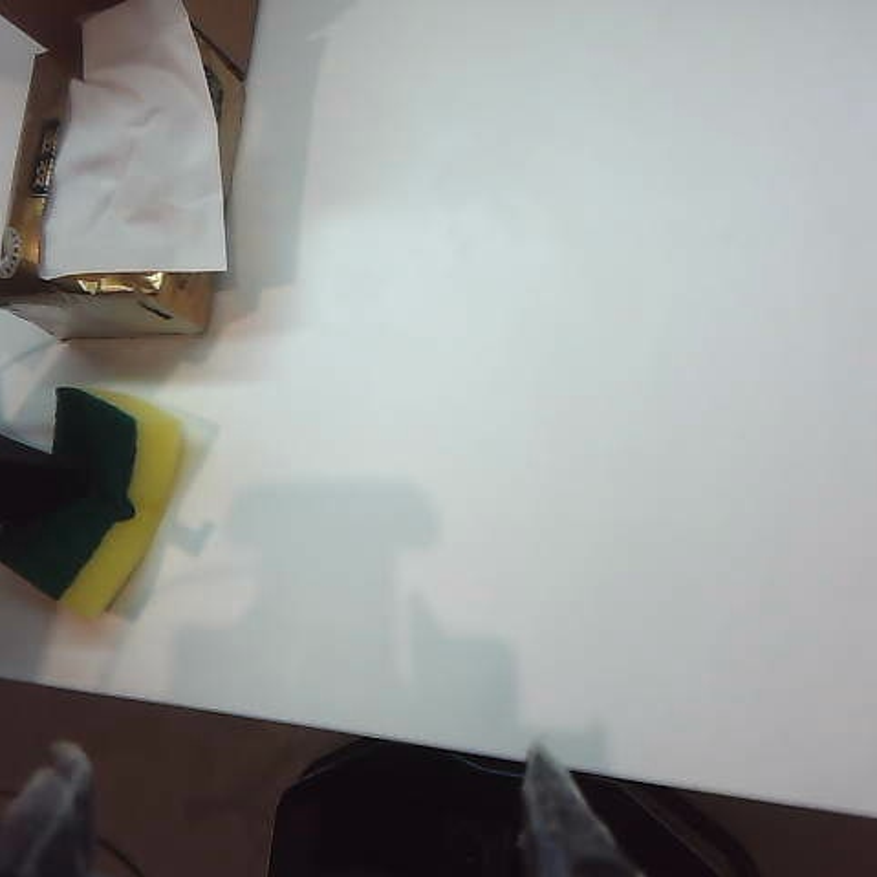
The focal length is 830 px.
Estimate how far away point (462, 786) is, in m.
0.966
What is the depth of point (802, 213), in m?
0.313
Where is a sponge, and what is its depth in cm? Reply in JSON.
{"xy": [79, 553], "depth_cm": 40.9}
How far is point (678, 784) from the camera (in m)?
0.289
